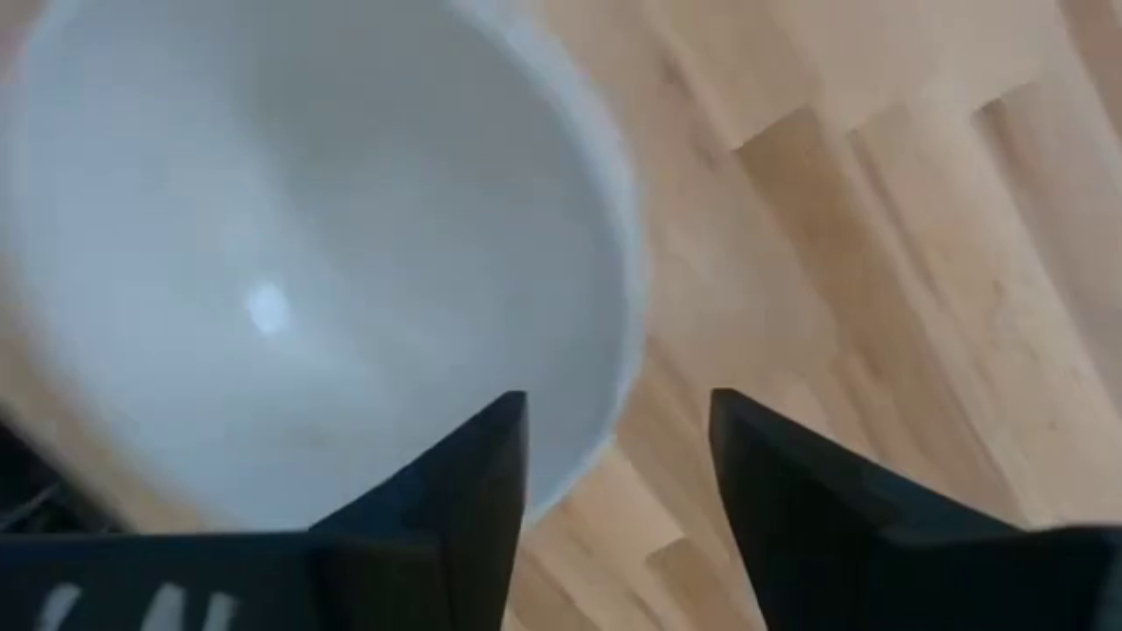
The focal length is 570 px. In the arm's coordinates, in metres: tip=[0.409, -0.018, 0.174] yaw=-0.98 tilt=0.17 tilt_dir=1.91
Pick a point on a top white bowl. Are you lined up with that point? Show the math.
Top white bowl: at (300, 263)
Spot straight below the gripper: (652, 240)
Gap right in the image ≈ -0.104 m
Gap up in the image ≈ 0.012 m (measured in the arm's xy plane; from this camera angle, the point appears below the landing spot)
Image right, in the arm's axes = (cos(yaw), sin(yaw)) = (cos(-0.98), sin(-0.98)) = (0.557, -0.830)
Image up, in the arm's axes = (-sin(yaw), cos(yaw)) = (0.830, 0.557)
Move = gap right × image right + gap up × image up = -0.104 × (0.557, -0.830) + 0.012 × (0.830, 0.557) = (-0.048, 0.093) m
New position = tip + move = (0.409, -0.018) + (-0.048, 0.093) = (0.361, 0.075) m
Distance to move = √((-0.048)² + 0.093²) = 0.105 m
Lined up (within 0.02 m)? 0.105 ≥ 0.02, so no
